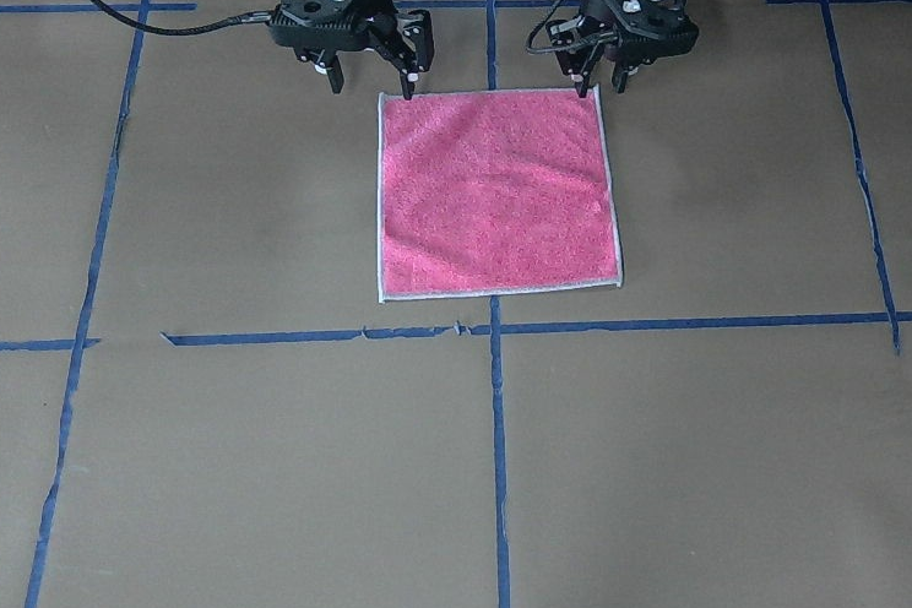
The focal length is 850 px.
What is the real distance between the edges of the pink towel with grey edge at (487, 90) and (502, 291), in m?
0.233
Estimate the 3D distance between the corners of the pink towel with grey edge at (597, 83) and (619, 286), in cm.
23.3
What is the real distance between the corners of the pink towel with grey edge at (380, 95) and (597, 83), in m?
0.240
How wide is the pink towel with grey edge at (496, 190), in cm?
24.5
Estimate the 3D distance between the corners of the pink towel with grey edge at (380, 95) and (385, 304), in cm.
24.1
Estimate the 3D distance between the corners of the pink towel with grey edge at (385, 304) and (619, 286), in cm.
23.5
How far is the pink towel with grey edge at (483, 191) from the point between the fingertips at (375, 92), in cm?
15.8
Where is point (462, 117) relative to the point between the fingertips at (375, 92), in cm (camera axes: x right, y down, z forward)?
9.1, 2.3, 2.0
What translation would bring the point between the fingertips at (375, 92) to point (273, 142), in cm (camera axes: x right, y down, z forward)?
-11.2, 5.2, 1.1
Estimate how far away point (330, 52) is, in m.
0.840
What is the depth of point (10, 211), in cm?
86.4
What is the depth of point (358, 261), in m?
0.855
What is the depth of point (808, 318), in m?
0.850
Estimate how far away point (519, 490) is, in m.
0.775
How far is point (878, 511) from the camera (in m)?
0.779
